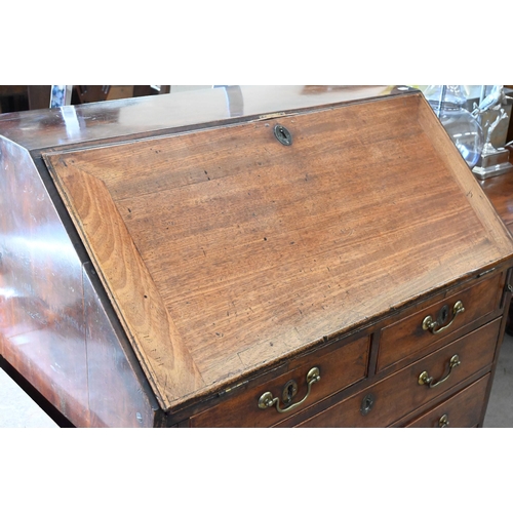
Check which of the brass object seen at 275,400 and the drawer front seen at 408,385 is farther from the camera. The drawer front
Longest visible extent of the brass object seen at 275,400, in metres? ~0.09 meters
